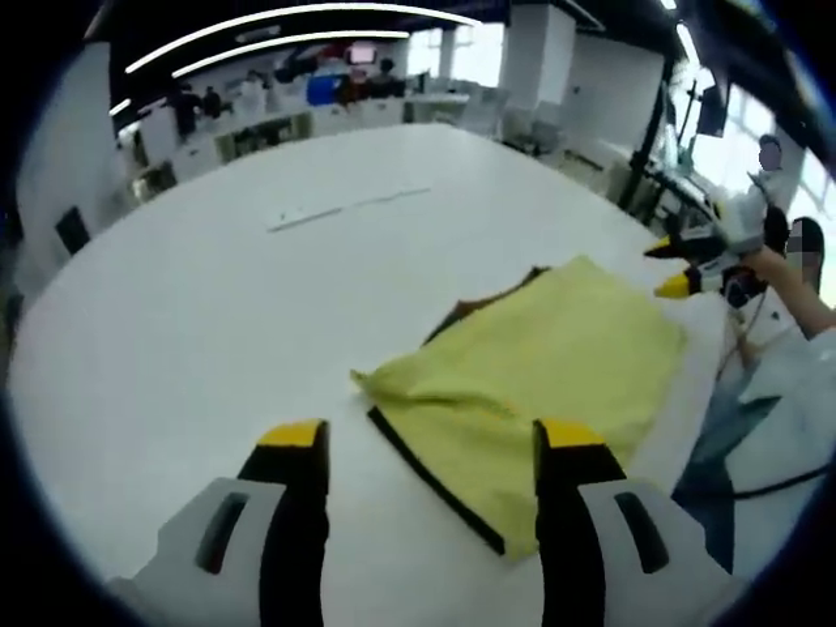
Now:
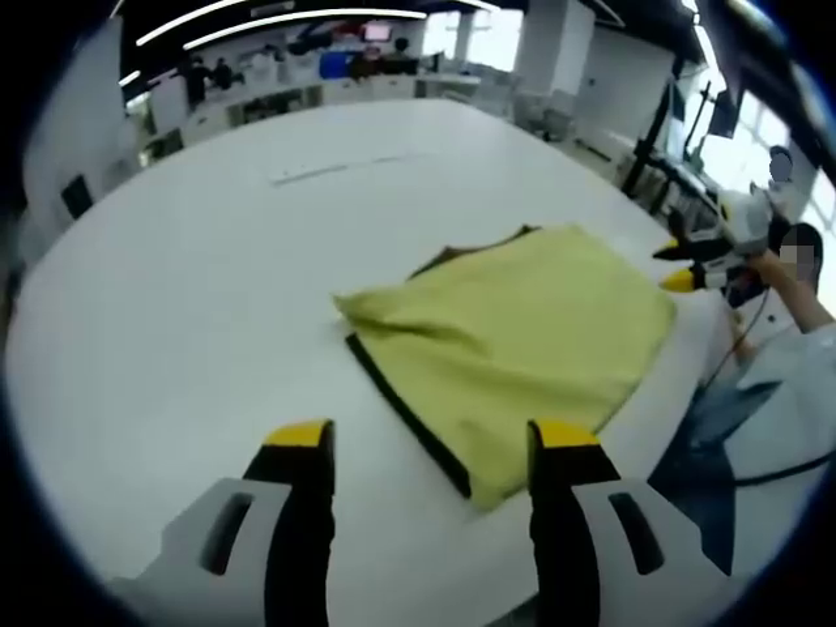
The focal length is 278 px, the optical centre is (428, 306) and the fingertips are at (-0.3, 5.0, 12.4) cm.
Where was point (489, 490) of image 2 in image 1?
[522, 548]
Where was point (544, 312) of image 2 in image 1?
[561, 363]
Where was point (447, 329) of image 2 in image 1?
[470, 397]
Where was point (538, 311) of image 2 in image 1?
[556, 362]
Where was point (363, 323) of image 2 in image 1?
[385, 397]
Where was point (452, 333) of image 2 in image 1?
[475, 400]
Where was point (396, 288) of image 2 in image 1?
[414, 357]
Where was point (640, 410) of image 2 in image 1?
[654, 451]
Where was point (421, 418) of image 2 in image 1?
[451, 489]
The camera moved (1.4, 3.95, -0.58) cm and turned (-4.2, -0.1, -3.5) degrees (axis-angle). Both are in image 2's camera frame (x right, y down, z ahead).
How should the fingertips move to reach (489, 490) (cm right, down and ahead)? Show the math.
In image 1: (522, 548)
Lens distortion: too large to triangulate
Depth ≈ 15.0 cm
Right of the camera ≈ 4.0 cm
Down from the camera ≈ 12.1 cm
Offset = (right, down, depth) - fingertips = (4.0, 12.1, 15.0) - (-0.3, 5.0, 12.4) = (4.3, 7.1, 2.6) cm
Between the fingers? no
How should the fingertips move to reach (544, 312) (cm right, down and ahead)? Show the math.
In image 1: (561, 363)
Lens distortion: too large to triangulate
Depth ≈ 25.4 cm
Right of the camera ≈ 11.2 cm
Down from the camera ≈ 0.7 cm
Offset = (right, down, depth) - fingertips = (11.2, 0.7, 25.4) - (-0.3, 5.0, 12.4) = (11.5, -4.3, 13.0) cm
Between the fingers? no
